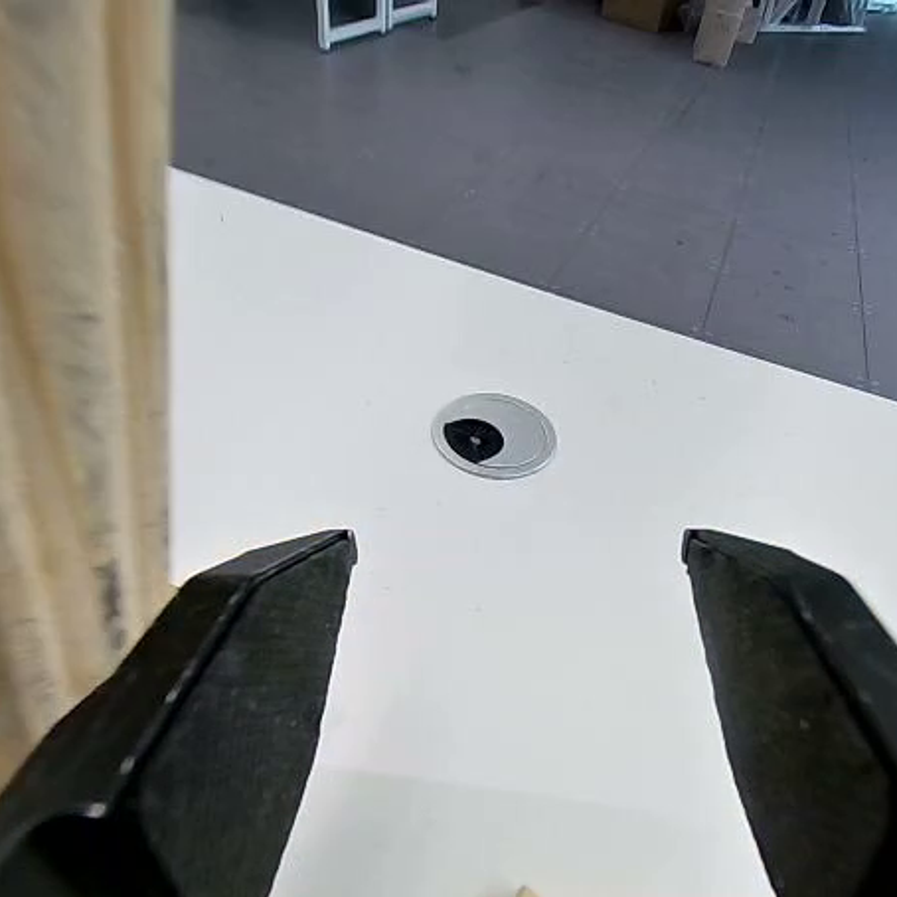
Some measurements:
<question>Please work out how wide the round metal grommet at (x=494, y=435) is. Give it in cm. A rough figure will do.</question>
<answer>6 centimetres.</answer>
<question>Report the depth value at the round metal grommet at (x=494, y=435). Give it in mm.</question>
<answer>284 millimetres.</answer>
